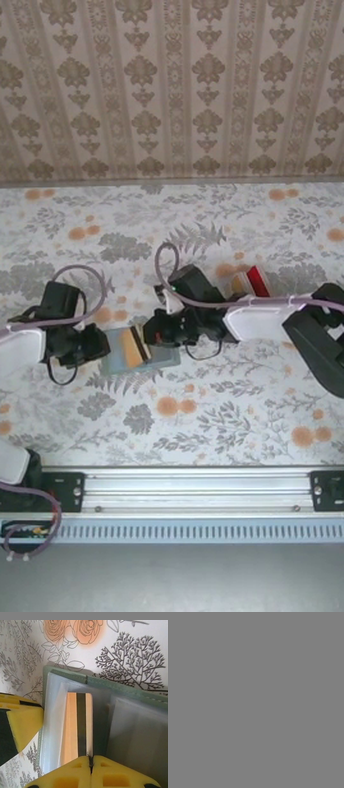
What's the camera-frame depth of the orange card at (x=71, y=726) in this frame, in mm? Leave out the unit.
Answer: 108
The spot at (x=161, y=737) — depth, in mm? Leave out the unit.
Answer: 80
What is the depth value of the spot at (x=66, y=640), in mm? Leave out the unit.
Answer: 133
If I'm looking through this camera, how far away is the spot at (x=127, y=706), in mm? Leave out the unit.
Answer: 93
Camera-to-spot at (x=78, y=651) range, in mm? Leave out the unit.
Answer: 124
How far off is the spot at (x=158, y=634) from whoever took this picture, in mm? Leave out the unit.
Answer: 80
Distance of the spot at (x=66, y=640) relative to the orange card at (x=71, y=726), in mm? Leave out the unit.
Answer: 70
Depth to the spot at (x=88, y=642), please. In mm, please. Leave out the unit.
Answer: 115
